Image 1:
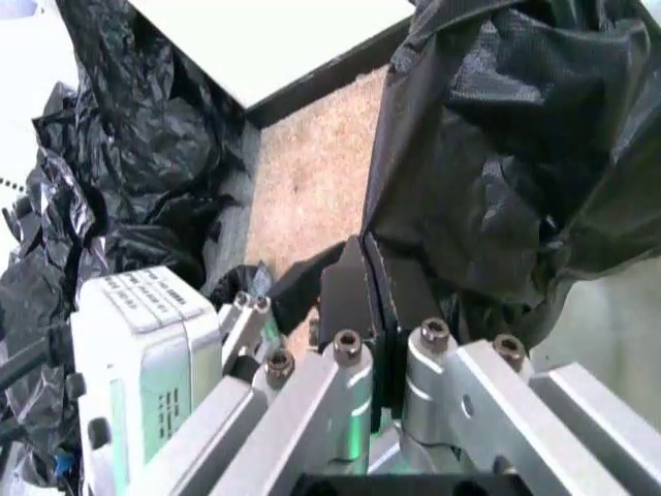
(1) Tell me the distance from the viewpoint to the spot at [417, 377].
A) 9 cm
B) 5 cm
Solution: A
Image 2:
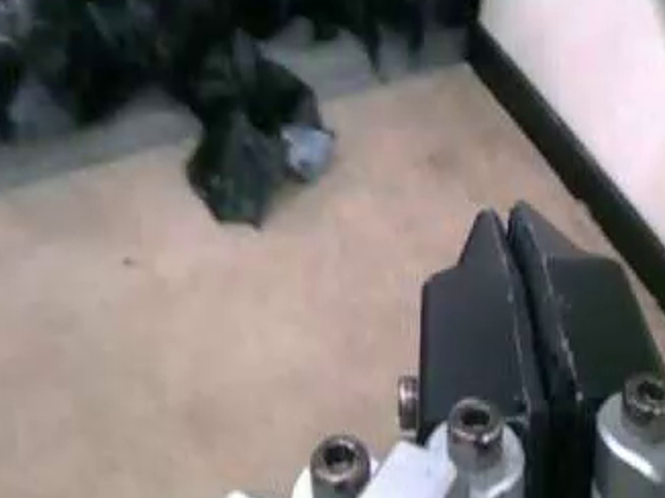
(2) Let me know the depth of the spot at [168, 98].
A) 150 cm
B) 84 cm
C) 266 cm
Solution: B
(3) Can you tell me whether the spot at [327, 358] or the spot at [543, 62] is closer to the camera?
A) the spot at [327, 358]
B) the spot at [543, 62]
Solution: A
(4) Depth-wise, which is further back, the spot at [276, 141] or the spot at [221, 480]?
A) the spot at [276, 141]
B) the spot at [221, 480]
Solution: A
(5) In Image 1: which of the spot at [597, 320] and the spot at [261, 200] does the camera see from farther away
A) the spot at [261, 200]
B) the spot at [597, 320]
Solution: A
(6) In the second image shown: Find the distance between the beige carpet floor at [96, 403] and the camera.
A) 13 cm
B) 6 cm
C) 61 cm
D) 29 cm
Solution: C
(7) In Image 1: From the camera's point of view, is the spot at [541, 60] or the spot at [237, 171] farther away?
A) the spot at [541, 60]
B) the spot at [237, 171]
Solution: B
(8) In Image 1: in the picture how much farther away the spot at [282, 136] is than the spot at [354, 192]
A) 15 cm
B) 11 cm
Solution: A
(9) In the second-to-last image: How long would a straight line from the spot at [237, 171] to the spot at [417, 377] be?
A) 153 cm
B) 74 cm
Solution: B
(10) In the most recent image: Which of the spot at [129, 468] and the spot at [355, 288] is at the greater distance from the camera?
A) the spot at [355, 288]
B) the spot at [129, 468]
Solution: A
